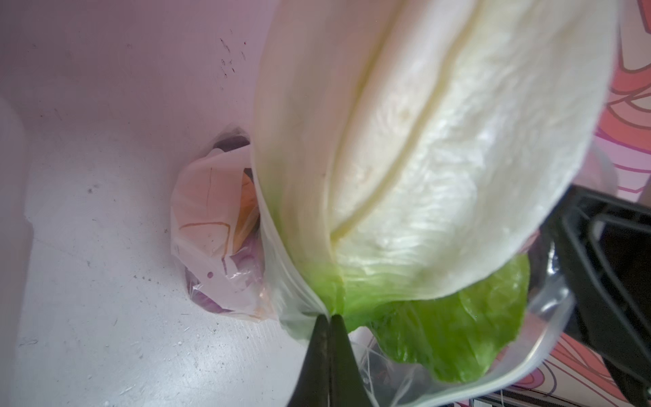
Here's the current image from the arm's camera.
How much farther away does pixel (246, 363) sit than pixel (102, 382), in m? Roughly is fine. 0.09
Measure pixel (246, 363) to pixel (74, 121), straight line. [m] Roughly is fine. 0.28
Where along the depth axis is pixel (128, 283), counting from the camera, in m? Roughly is fine. 0.20
Depth to pixel (574, 309), please. [m] Roughly is fine. 0.10
